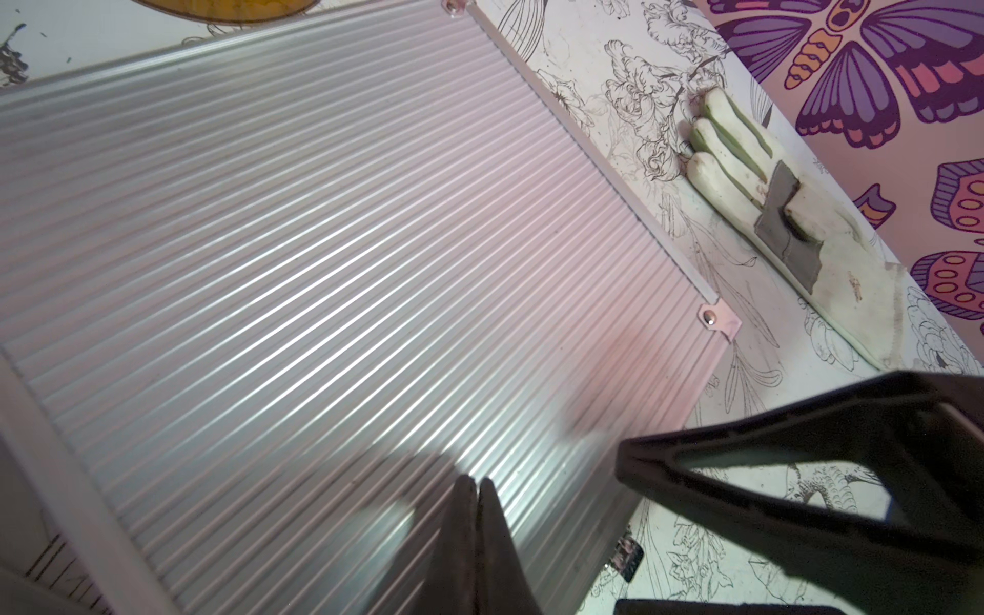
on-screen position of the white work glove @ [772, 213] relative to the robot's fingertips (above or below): above
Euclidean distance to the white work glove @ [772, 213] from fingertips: 35.7 centimetres
